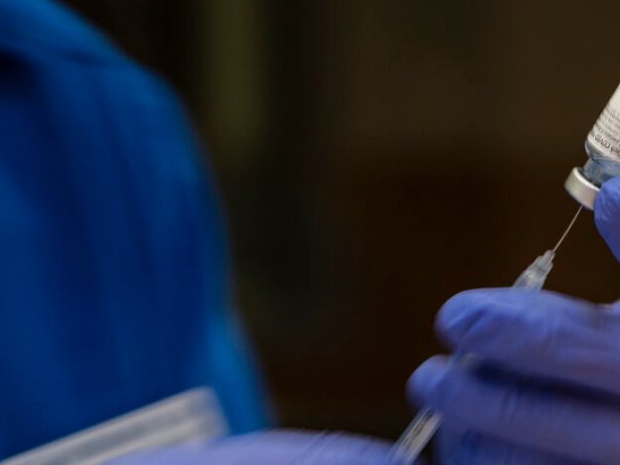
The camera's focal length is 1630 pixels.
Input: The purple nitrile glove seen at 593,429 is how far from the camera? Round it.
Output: That's 42 centimeters.
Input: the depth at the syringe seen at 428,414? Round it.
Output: It's 44 centimeters away.
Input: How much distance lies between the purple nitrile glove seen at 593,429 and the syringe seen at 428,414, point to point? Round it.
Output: Somewhere around 5 centimeters.
